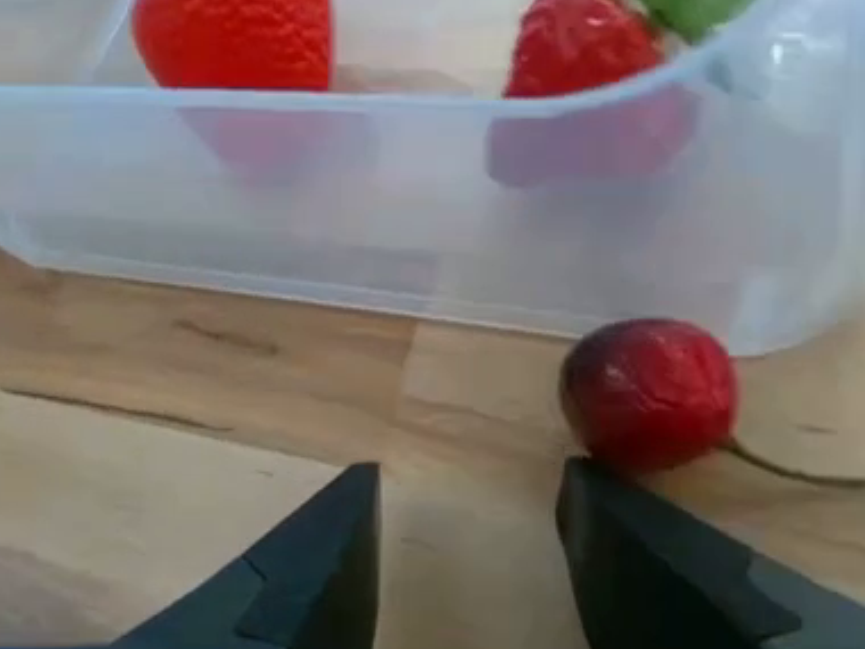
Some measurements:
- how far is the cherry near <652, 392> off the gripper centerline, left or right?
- Right 2 cm
